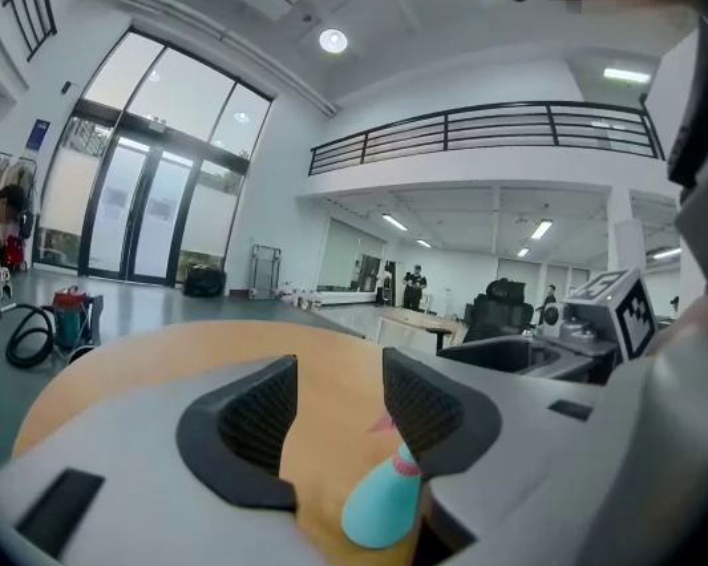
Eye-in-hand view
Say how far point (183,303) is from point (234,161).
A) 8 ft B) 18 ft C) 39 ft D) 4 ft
A)

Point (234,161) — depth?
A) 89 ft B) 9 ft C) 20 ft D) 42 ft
B)

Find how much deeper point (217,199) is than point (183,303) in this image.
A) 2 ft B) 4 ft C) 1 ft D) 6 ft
A)

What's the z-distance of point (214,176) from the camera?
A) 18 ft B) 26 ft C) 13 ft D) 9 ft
D)

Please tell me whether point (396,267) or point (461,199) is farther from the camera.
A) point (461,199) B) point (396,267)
B)

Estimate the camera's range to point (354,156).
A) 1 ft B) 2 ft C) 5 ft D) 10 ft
D)

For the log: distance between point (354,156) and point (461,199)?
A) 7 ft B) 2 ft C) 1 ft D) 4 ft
A)

